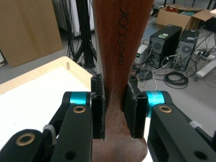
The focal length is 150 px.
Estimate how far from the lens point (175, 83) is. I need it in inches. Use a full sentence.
Point (175, 83) is at a depth of 57.9 in.
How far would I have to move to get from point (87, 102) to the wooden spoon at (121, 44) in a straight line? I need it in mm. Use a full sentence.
The estimated distance from the wooden spoon at (121, 44) to point (87, 102) is 37 mm.
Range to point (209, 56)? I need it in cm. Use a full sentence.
Point (209, 56) lies at roughly 177.3 cm from the camera.
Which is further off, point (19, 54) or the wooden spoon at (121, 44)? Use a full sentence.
Comparing point (19, 54) with the wooden spoon at (121, 44), the object at greater depth is point (19, 54).
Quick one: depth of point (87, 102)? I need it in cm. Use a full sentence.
Point (87, 102) lies at roughly 8.1 cm from the camera.
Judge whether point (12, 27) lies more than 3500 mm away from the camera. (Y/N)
N
